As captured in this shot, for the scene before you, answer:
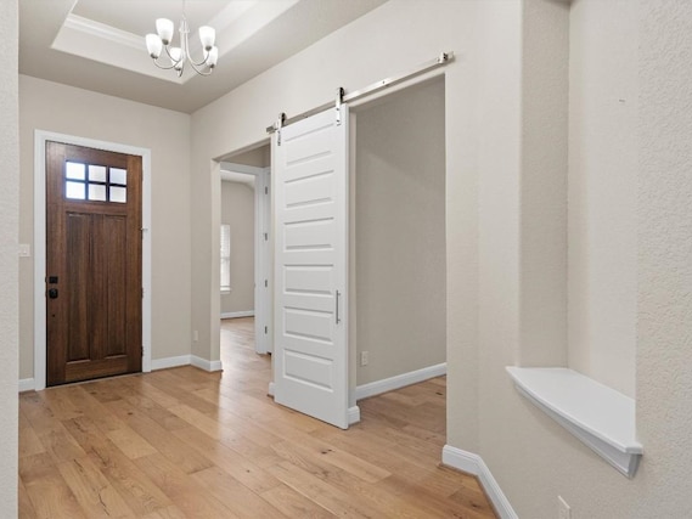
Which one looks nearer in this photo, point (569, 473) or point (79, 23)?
point (569, 473)

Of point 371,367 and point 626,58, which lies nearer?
point 626,58

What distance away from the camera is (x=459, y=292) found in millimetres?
2466

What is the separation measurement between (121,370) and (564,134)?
15.5 feet

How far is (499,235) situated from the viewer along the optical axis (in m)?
2.09

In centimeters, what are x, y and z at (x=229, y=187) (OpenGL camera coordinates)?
(-264, 163, -959)

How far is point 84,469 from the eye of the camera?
251 cm

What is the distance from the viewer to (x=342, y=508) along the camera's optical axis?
6.86 ft

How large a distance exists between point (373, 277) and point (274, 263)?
2.97 ft

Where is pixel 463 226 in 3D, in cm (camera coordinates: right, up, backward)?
(68, 19, -244)

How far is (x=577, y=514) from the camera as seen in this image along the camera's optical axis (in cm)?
138

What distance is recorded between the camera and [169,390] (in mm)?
4085

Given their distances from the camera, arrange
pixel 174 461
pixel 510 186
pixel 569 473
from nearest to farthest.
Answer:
pixel 569 473 < pixel 510 186 < pixel 174 461

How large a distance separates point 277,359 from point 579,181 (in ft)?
8.93

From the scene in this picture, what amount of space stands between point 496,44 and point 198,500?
276cm

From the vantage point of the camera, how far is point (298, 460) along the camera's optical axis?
8.56 ft

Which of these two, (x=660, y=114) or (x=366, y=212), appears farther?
(x=366, y=212)

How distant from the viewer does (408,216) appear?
415cm

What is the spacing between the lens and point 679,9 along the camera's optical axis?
96 cm

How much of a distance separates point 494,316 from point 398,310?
1951mm

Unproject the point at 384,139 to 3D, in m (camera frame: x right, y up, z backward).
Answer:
(0.36, 1.11, -3.91)

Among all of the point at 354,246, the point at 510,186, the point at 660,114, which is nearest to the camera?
the point at 660,114

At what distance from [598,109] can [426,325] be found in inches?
117
